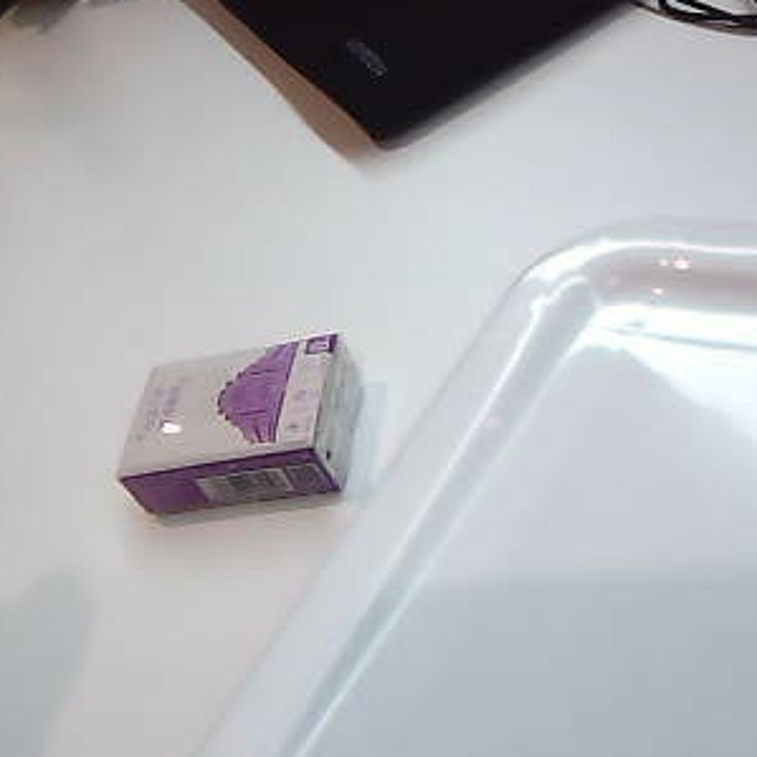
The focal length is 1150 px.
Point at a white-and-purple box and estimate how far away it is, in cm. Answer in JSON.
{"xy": [249, 424], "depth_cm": 38.0}
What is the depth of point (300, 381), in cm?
38.5
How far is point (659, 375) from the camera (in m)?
0.354
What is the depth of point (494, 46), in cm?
50.9
